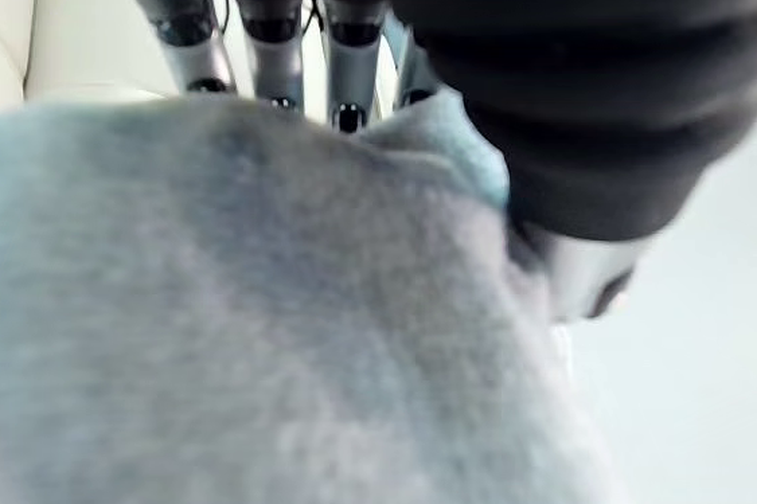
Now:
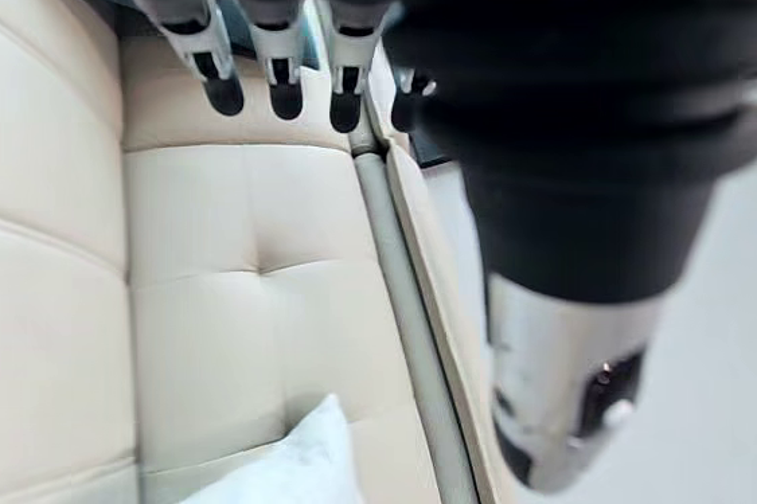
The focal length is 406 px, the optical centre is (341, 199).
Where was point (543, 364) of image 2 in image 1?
moved
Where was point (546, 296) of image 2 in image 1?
on the gripper
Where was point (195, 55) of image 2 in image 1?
on the gripper
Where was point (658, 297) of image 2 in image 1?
on the gripper
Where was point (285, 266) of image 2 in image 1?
hidden
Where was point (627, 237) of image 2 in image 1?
on the gripper
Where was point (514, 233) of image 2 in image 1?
on the gripper
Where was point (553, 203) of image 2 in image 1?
on the gripper
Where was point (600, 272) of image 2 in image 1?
on the gripper
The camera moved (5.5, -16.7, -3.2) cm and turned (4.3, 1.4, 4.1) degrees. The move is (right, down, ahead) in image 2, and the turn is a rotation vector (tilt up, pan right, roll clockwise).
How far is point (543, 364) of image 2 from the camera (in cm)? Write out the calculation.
Match in image 1: it moved, so can't triangulate
Depth ≈ 7.5 cm
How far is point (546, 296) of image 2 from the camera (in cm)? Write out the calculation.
Match in image 1: it moves with the camera, so can't triangulate
Depth ≈ 6.8 cm
